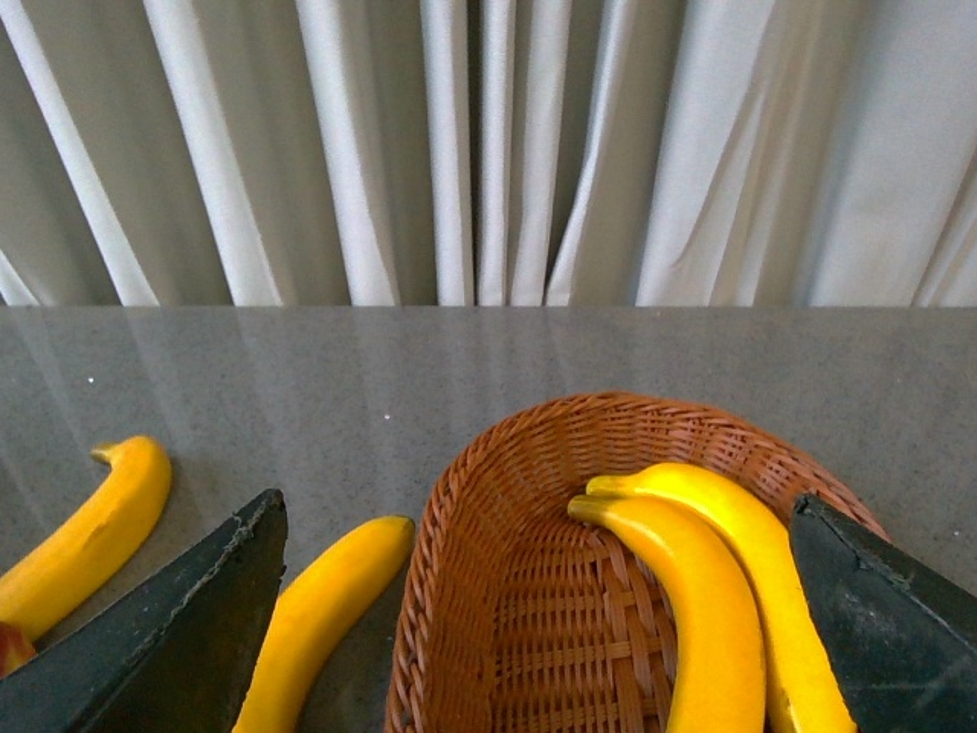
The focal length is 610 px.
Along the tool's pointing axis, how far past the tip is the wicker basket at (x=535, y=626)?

13.7 cm

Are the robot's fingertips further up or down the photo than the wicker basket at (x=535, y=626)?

up

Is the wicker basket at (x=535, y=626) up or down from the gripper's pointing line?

down

